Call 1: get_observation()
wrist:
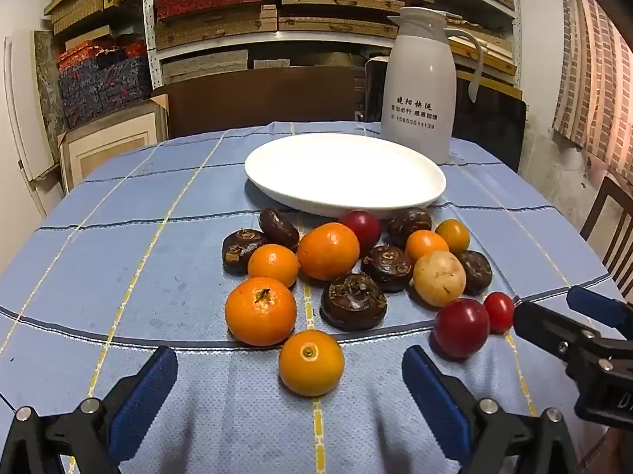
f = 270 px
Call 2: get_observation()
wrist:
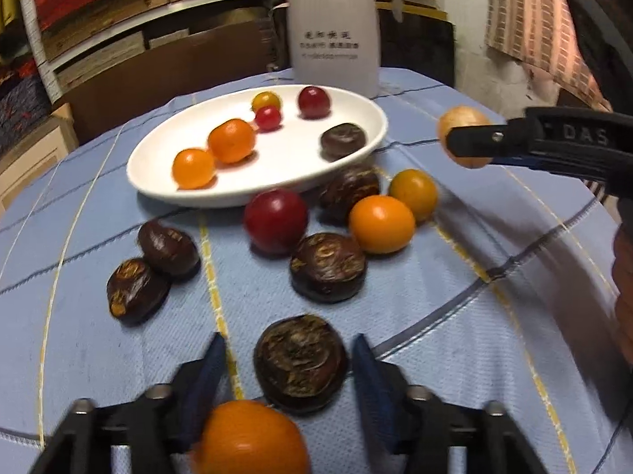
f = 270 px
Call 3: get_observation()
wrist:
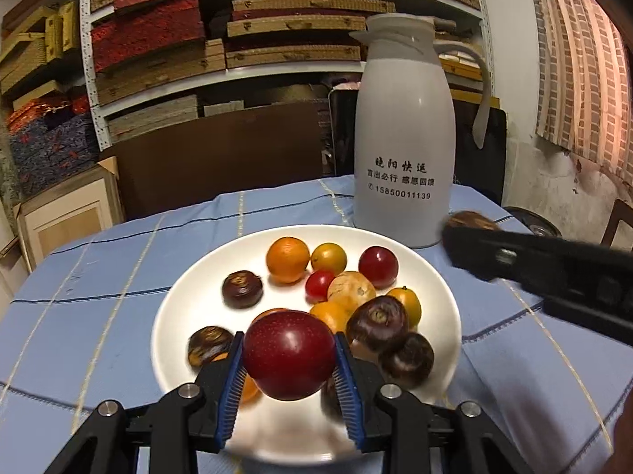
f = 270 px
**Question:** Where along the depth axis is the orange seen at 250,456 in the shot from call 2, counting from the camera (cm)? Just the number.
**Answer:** 7.2

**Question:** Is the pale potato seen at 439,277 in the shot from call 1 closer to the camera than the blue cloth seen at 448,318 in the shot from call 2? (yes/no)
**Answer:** No.

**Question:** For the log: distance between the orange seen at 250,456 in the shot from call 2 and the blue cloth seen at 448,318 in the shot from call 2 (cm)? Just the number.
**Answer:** 12.2

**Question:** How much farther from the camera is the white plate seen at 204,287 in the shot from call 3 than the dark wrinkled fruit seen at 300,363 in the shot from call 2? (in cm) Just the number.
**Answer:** 16.3

